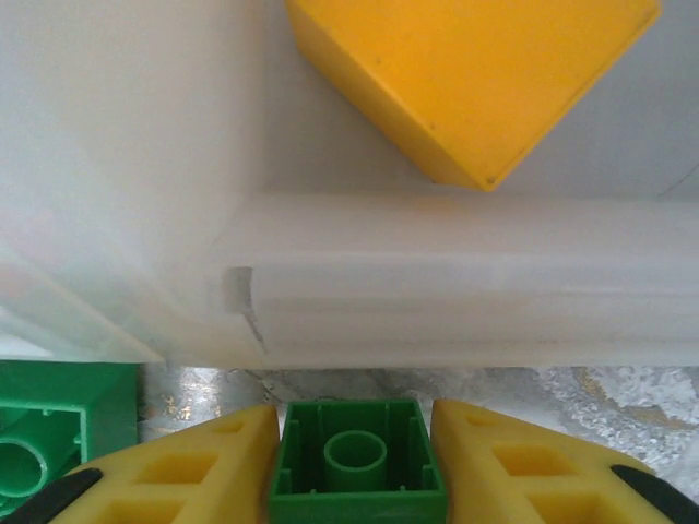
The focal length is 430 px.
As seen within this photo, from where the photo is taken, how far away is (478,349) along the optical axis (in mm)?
102

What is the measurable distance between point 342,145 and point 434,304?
0.131 feet

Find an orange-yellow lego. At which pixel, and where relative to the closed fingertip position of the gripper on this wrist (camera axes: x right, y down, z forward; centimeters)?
(470, 76), offset (1.5, -6.0, -3.8)

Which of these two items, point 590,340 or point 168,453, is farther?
point 590,340

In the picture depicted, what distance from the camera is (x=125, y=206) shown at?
90mm

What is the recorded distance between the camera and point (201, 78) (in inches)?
3.33

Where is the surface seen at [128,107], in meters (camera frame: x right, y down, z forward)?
(-0.045, -0.031, 0.086)

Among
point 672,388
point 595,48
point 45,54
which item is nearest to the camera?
point 595,48

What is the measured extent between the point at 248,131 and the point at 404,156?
33mm

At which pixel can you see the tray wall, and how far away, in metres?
(437, 273), 0.090 metres

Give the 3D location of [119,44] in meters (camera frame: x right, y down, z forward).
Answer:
(-0.046, -0.043, 0.083)

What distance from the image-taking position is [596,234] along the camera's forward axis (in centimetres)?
9.3

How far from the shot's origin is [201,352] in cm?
10.0

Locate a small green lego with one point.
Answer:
(357, 464)

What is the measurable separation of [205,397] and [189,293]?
0.027 metres

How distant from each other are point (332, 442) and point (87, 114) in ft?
0.270

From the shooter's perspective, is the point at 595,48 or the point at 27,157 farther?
the point at 27,157

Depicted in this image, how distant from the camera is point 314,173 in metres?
0.090

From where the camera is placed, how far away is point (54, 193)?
8.9 centimetres

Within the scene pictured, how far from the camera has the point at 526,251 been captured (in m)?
0.091
